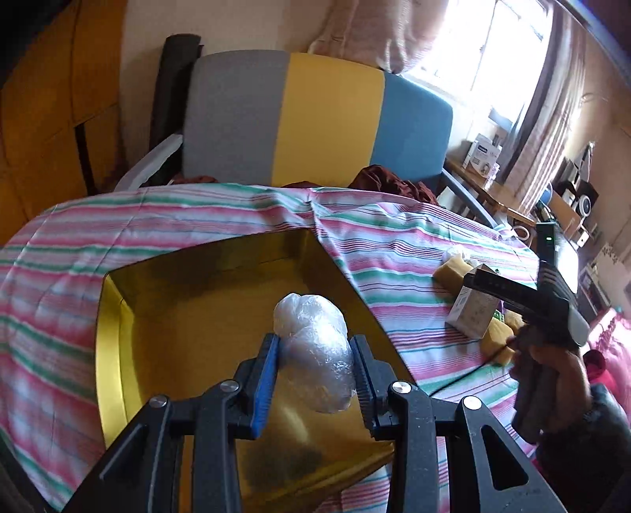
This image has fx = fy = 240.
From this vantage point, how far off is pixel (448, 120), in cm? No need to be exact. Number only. 80
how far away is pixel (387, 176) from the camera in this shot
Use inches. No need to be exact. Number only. 27
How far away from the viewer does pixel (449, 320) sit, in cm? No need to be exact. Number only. 31
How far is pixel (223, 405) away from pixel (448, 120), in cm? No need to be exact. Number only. 123
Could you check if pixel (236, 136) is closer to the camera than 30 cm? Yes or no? no
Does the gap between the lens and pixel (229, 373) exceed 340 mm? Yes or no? no
